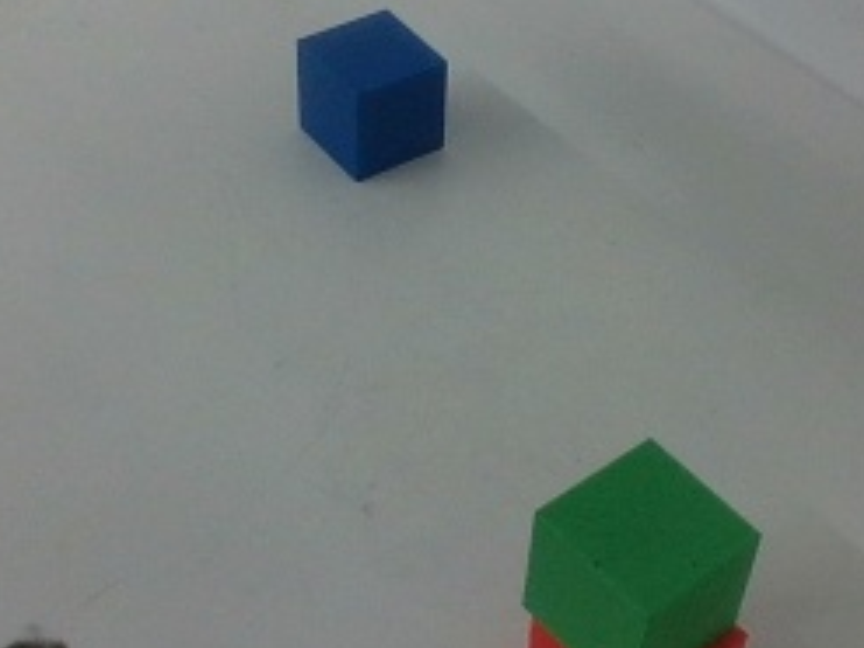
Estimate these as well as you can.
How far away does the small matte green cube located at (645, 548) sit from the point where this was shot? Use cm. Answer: Somewhere near 47.1 centimetres.
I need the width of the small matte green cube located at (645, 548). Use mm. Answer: 66 millimetres
